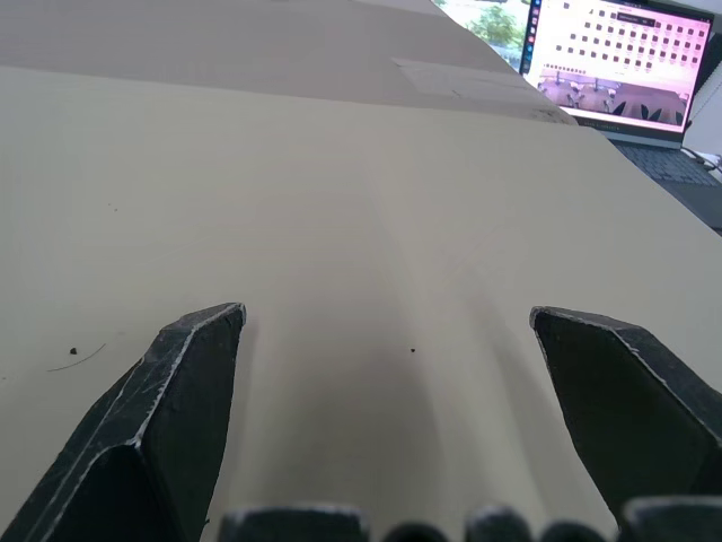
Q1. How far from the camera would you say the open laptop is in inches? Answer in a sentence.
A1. The range from the camera to the open laptop is 26.7 inches.

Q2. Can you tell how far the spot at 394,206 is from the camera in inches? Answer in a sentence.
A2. In camera coordinates, the spot at 394,206 has a depth of 6.5 inches.

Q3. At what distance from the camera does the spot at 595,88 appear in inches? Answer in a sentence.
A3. The z-distance from the camera to the spot at 595,88 is 26.9 inches.

